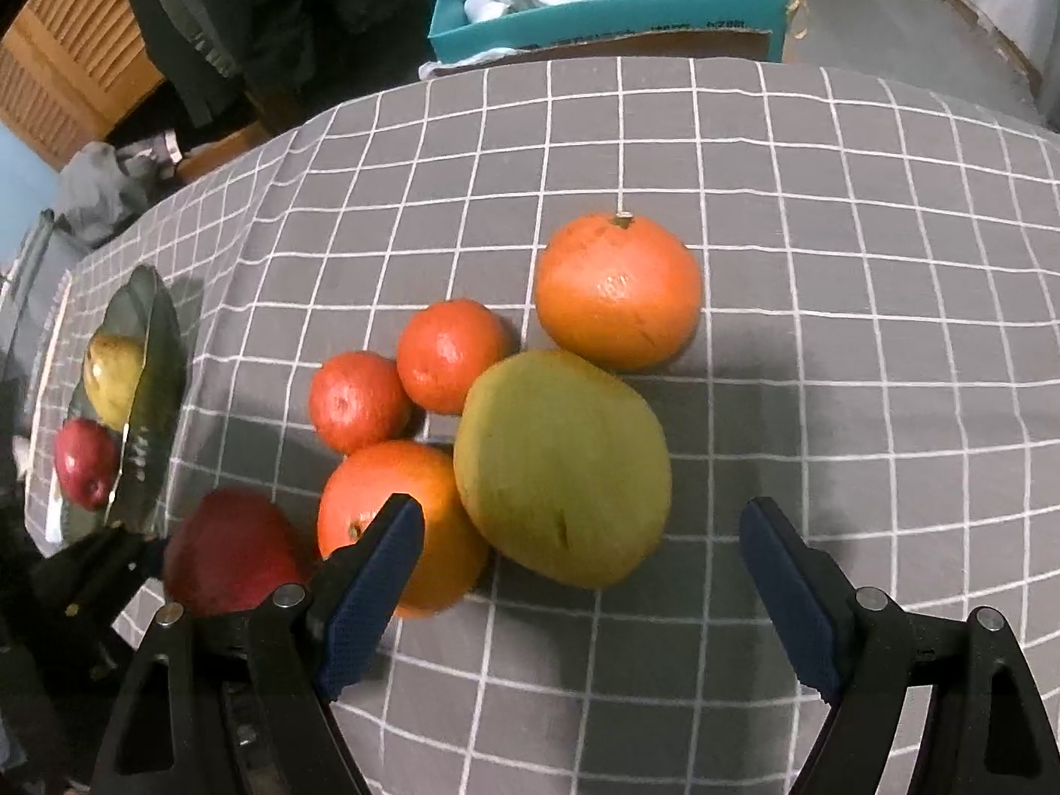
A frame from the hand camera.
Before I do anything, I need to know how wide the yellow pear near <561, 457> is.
Approximately 6.9 centimetres.

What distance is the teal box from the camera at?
Approximately 30.1 centimetres.

